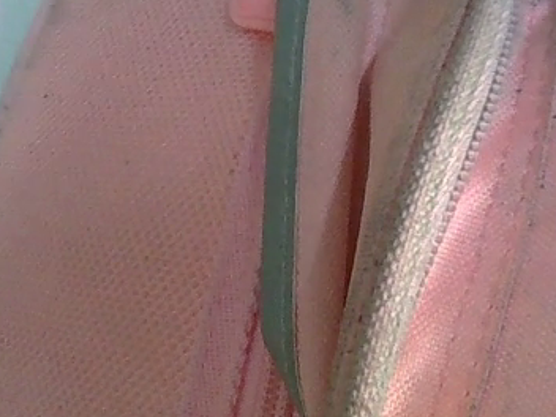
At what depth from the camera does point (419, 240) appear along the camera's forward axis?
0.077 meters

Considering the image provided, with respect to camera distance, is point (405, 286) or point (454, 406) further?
point (454, 406)

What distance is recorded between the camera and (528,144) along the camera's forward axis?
4.26 inches

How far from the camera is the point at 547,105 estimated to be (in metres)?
0.110

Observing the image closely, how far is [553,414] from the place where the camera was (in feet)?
0.301

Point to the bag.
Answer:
[95,255]

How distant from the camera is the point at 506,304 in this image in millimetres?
102

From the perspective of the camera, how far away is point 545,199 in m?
0.106

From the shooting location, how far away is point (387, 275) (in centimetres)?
7.6

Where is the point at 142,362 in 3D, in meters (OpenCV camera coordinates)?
(-0.027, 0.032, 0.128)

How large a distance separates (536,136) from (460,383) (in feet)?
0.148

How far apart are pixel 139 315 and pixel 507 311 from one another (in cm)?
7.3

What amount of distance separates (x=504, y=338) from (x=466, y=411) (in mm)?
14

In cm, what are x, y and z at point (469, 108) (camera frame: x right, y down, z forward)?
(2.5, -1.3, 8.1)

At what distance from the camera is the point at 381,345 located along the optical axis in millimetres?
74
